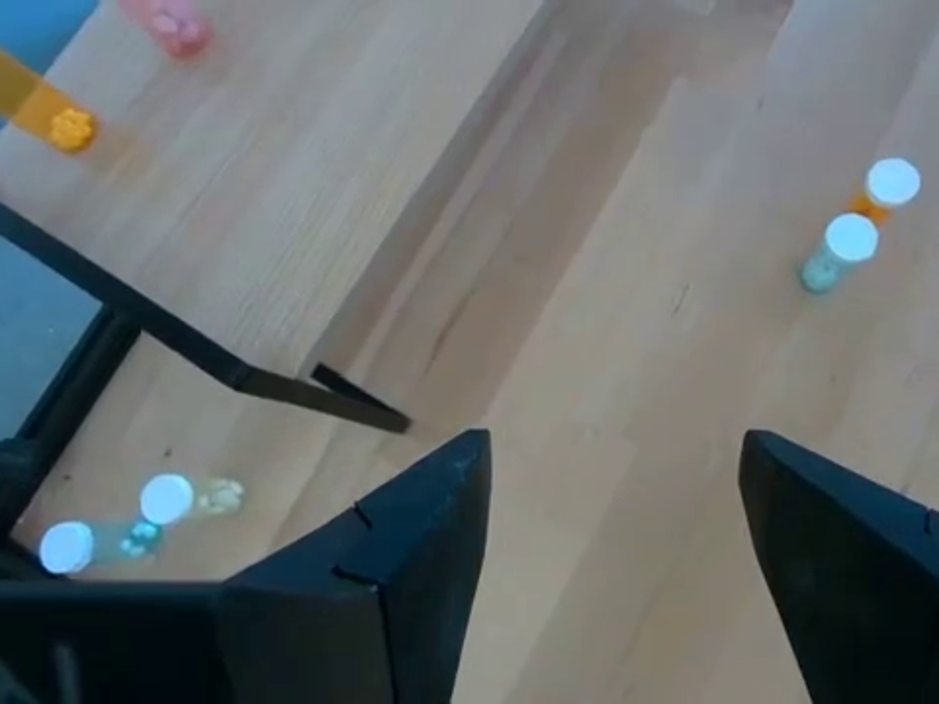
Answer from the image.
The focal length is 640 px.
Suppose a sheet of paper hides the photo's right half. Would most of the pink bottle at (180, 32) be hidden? no
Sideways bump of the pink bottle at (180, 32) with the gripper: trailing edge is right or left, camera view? right
